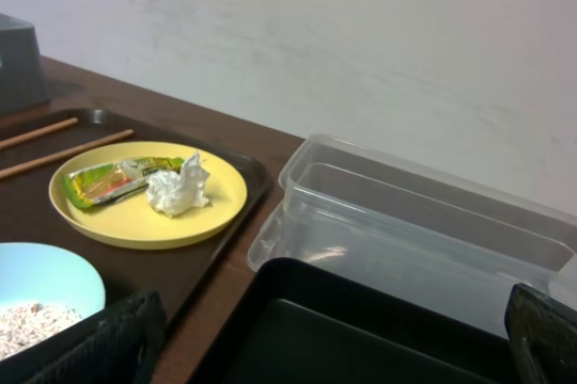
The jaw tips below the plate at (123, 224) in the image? yes
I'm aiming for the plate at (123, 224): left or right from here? left
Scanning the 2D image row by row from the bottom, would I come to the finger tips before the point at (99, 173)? yes
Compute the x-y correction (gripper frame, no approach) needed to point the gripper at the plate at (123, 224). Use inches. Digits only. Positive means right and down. -7.6, 3.6
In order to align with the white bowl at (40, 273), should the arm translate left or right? left
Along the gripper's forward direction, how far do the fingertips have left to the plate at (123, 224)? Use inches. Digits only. 8.2
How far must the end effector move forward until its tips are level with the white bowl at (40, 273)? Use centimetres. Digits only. 11.2
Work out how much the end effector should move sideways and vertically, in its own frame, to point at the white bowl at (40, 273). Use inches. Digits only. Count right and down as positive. -7.6, 2.9
